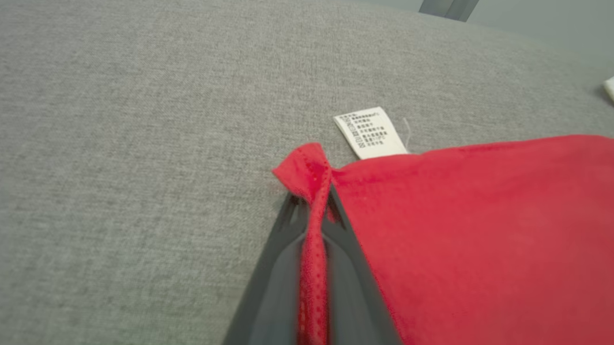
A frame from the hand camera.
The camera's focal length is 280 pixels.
At what distance from the camera does the white care label located at (372, 135) appear? A rough figure will do. 13 centimeters.
Camera-wise, the spot at pixel (137, 177) or the spot at pixel (475, 122), which is closer? The spot at pixel (137, 177).
How far is the spot at pixel (119, 26) from the white care label located at (372, 135)? A rough figure will do. 15 centimeters.
